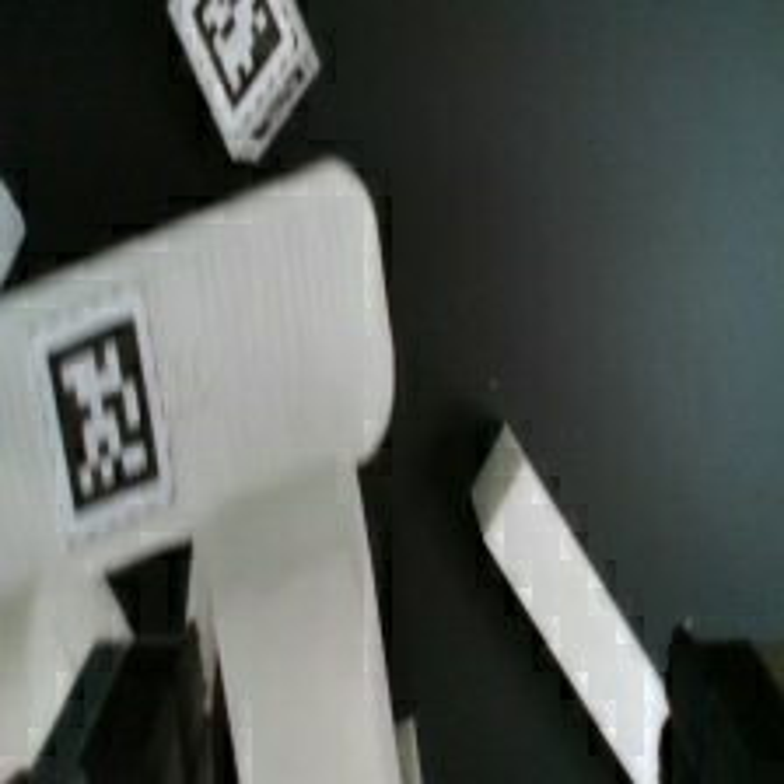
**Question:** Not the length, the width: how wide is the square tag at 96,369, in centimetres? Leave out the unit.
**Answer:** 2.4

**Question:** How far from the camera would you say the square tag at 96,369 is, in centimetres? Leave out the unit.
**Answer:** 12.0

